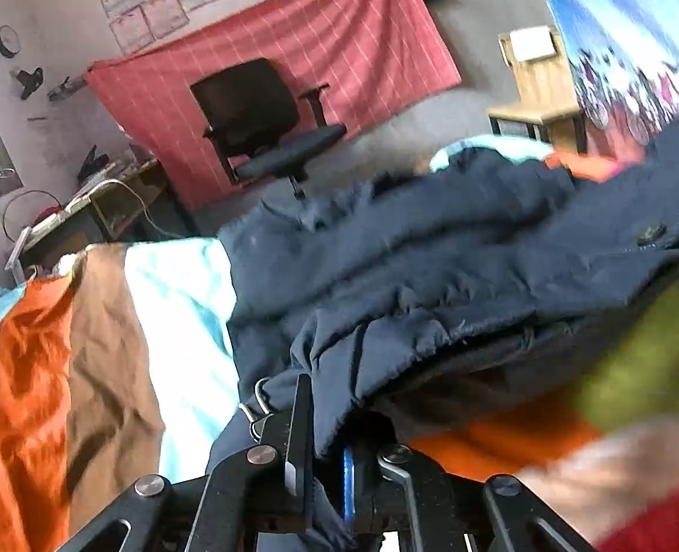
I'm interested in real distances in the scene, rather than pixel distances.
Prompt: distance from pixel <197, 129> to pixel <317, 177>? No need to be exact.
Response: 28in.

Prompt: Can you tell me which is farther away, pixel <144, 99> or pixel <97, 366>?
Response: Pixel <144, 99>.

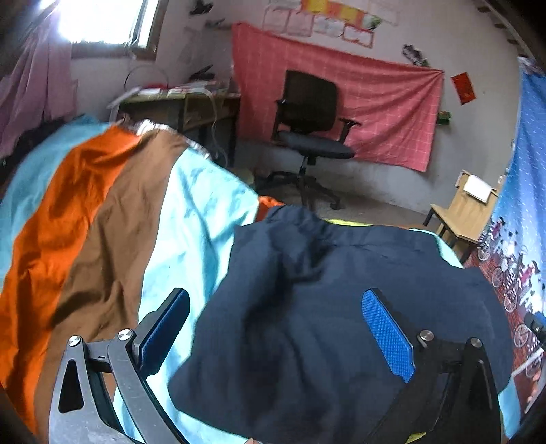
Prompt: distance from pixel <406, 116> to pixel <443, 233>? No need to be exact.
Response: 42in.

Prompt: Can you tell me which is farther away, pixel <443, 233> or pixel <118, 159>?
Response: Pixel <443, 233>.

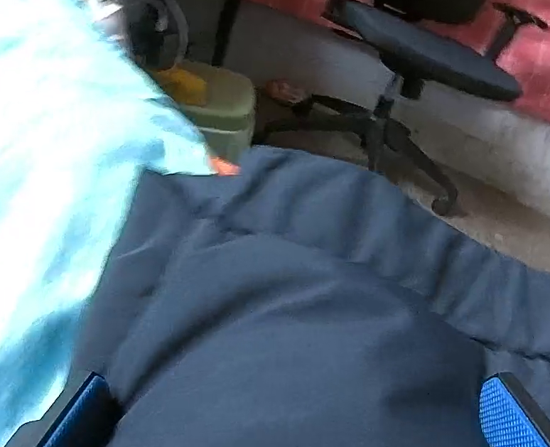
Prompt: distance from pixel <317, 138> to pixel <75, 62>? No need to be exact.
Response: 48in.

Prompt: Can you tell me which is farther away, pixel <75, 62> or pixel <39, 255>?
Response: Pixel <75, 62>.

